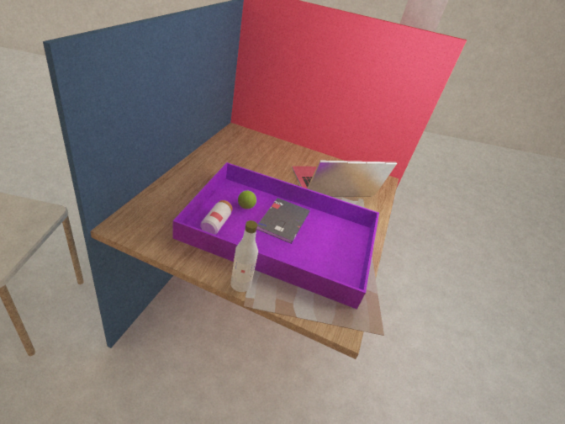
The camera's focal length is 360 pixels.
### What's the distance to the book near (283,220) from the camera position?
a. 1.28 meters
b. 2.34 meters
a

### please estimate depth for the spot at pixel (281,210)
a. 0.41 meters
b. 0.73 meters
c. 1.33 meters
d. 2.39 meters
c

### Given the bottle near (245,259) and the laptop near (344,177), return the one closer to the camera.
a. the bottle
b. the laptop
a

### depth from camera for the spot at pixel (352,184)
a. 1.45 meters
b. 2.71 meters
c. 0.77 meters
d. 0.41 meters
a

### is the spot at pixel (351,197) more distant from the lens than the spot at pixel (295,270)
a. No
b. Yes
b

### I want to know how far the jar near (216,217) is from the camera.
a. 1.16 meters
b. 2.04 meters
a

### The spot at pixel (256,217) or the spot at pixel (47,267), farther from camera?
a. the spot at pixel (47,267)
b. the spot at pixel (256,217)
a

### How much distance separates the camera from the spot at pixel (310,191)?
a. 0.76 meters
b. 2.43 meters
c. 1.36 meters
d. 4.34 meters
c

